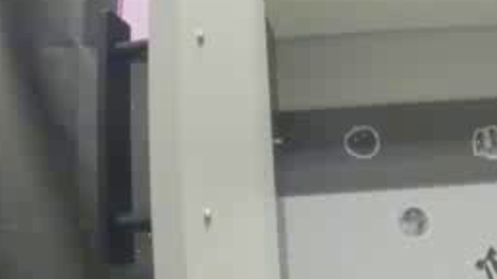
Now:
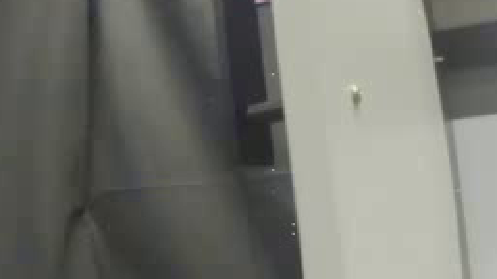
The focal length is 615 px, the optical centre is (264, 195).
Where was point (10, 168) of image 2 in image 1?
out of view
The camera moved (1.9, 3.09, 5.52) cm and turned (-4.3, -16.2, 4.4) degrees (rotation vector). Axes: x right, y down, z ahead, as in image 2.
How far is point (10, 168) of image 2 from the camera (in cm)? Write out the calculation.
Match in image 1: out of view, so can't triangulate
Depth ≈ 92.6 cm
